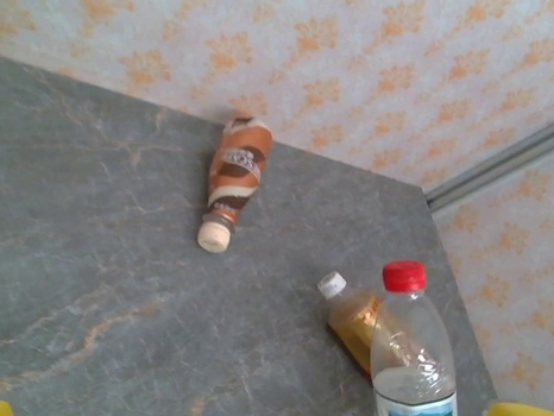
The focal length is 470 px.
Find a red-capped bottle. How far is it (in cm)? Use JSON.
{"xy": [411, 357], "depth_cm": 35.4}
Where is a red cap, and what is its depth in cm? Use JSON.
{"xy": [404, 276], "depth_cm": 35.5}
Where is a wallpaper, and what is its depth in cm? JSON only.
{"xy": [404, 71], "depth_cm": 58.0}
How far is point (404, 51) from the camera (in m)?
0.55
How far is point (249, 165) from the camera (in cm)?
50.8
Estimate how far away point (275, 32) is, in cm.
49.1
